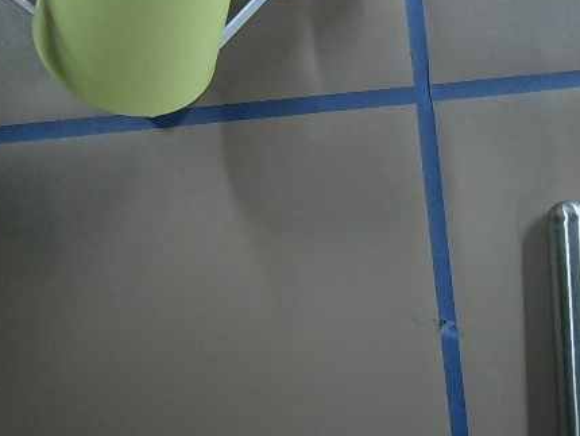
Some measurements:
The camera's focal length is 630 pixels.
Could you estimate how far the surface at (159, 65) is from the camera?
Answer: 9.6 in
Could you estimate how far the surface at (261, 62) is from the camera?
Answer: 14.1 in
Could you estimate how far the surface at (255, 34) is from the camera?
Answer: 14.2 in
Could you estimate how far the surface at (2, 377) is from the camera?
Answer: 14.2 in
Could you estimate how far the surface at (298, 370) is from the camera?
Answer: 13.9 in
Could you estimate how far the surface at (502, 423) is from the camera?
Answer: 13.7 in
